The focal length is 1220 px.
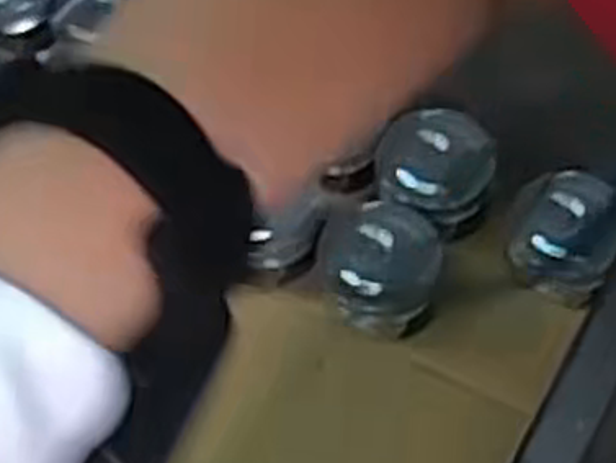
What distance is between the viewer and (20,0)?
0.951 m

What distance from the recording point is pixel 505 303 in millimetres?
840

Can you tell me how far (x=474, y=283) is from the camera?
845 millimetres

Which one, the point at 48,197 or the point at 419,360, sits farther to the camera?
the point at 419,360

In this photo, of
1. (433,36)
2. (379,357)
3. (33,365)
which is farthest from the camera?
(379,357)

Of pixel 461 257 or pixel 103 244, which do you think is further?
pixel 461 257

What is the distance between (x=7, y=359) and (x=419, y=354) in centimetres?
63.2

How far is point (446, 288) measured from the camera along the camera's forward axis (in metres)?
0.843

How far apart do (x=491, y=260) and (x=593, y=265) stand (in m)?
0.077

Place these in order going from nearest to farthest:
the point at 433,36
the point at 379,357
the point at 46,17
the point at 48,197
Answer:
1. the point at 48,197
2. the point at 433,36
3. the point at 379,357
4. the point at 46,17

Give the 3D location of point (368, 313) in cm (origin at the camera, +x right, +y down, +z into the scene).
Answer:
(4.1, 5.5, 81.6)

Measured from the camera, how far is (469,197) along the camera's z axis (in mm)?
832

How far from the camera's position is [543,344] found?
832mm

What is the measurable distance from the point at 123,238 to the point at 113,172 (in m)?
0.013

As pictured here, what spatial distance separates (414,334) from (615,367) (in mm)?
428

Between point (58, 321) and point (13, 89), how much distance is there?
61 millimetres

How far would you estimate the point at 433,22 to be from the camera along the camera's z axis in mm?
308

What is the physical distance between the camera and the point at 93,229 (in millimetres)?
242

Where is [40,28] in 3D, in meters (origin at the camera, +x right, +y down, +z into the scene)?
(-0.204, -0.155, 0.965)

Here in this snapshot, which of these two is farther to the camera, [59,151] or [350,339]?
[350,339]

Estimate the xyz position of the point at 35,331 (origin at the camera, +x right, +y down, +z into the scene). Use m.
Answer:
(-0.047, 0.017, 0.217)

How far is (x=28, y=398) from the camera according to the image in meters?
0.214

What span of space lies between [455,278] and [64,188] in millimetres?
624
